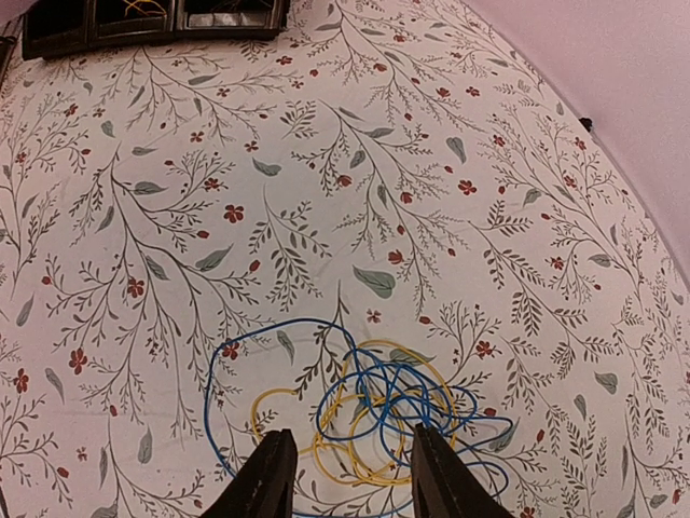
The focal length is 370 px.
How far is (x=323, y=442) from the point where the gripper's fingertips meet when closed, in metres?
0.143

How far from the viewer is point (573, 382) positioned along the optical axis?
0.250 metres

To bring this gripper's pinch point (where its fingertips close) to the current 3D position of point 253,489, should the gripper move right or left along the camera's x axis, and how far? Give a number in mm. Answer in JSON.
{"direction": "left", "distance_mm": 21}

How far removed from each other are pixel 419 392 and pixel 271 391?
3.95 inches

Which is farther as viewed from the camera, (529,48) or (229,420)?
(529,48)

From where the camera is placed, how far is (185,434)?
0.208 m

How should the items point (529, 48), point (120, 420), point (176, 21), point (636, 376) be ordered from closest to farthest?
point (120, 420), point (636, 376), point (176, 21), point (529, 48)

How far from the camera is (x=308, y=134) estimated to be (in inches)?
12.46

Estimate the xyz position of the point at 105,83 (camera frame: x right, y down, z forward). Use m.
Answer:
(-0.276, -0.197, 0.326)

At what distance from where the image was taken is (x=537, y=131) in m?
0.360

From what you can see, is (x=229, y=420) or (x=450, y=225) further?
(x=450, y=225)

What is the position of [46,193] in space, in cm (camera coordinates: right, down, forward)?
(-28.3, -5.9, 26.4)

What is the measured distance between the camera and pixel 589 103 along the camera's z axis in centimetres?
38.8

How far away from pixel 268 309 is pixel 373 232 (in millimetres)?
99

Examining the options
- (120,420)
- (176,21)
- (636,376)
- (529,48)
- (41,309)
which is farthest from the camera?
(529,48)

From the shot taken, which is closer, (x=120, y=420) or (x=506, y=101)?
(x=120, y=420)

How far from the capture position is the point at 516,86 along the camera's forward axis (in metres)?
0.390

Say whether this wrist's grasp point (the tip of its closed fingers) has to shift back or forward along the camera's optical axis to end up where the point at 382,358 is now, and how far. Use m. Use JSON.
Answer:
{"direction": "forward", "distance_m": 0.151}

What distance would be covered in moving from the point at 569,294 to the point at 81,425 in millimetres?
405

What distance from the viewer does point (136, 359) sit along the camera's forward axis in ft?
0.732

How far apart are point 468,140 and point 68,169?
39.3 centimetres

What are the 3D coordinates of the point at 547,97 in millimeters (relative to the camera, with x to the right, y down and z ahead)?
(256, -203, 392)

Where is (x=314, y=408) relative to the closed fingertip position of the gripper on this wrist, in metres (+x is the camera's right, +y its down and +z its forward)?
(-0.023, 0.047, 0.133)

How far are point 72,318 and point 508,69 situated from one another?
0.541 metres

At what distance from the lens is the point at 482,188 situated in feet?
1.032

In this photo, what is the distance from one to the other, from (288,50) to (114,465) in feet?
1.395

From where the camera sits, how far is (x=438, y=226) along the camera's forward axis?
0.292 metres
